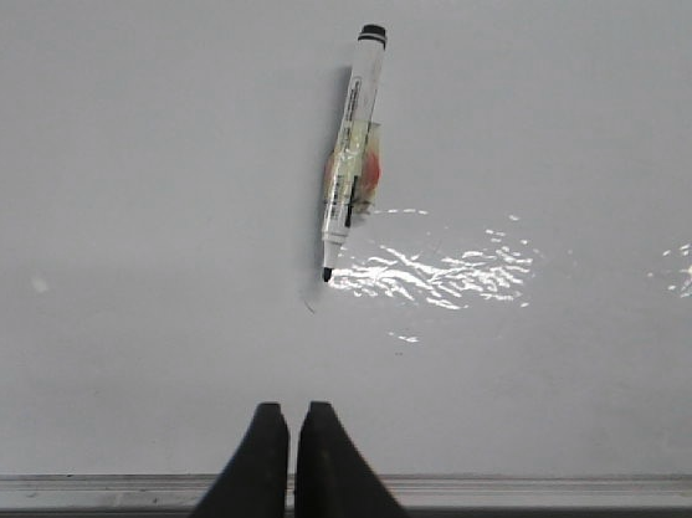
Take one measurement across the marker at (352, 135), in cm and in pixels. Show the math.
Actual size ≈ 13.5 cm
Edges: (323, 279), (376, 25)
Apparent size = √((376 - 323)² + (279 - 25)²) = 259 px
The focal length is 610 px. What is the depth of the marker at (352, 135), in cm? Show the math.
Depth = focal length · actual size / apparent size = 610 · 13.5 / 259 = 31.8 cm
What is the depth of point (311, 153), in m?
0.343
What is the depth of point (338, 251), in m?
0.321
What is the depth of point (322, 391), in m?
0.339
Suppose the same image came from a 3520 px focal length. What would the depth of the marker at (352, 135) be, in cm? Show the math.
Depth = focal length · actual size / apparent size = 3520 · 13.5 / 259 = 183.5 cm
